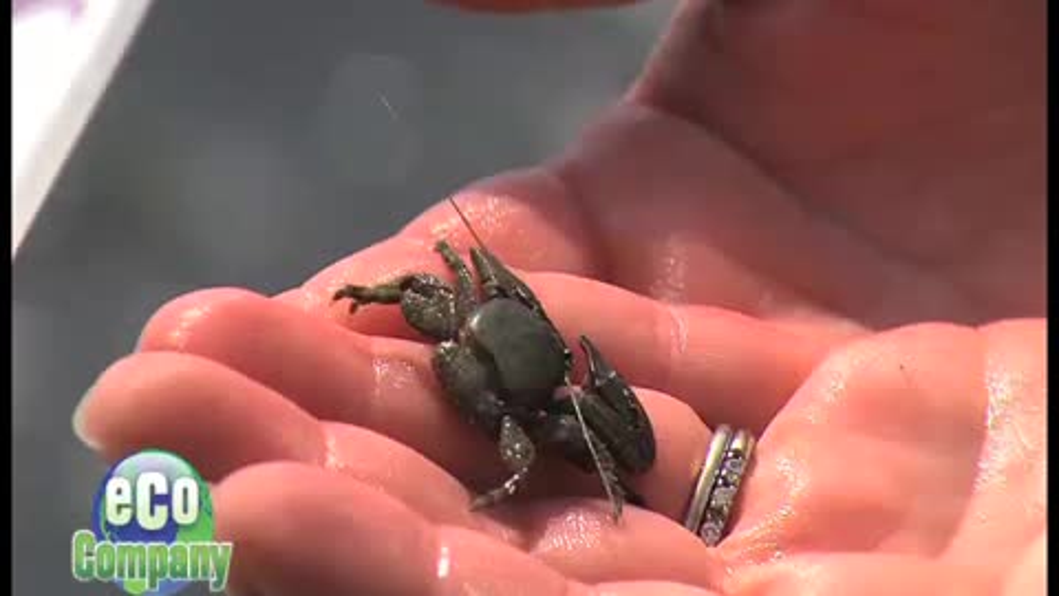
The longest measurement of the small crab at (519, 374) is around 4.2 cm.
